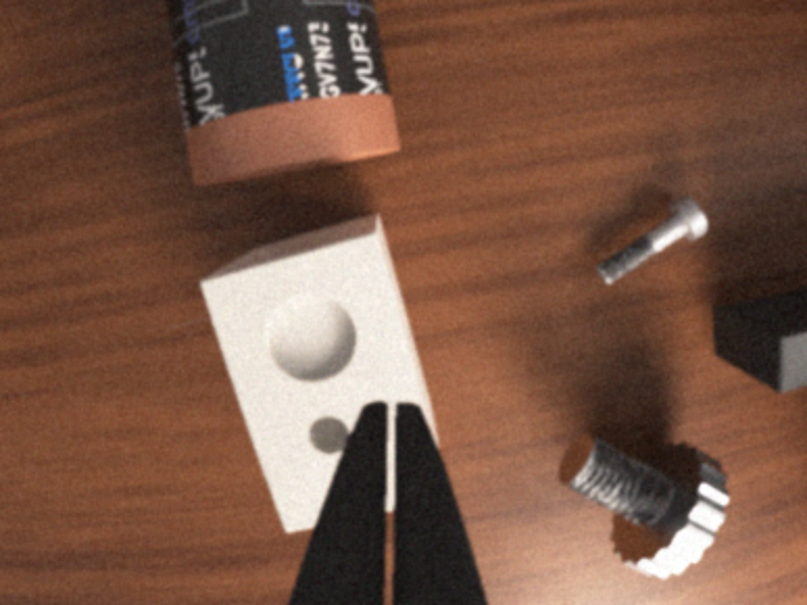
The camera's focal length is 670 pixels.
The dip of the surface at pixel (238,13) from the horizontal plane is 9°.
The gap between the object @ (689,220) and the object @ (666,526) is 5 centimeters.
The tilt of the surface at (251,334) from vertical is 90°.
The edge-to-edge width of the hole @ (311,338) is 2 centimeters.
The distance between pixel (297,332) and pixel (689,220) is 14 centimeters.
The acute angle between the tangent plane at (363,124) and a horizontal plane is 46°.
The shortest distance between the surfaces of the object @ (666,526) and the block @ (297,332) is 5 centimeters.
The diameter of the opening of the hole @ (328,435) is 1 centimeter.
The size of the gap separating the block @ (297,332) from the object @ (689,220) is 7 centimeters.
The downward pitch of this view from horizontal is 79°.
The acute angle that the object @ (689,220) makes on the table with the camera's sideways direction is 32°.
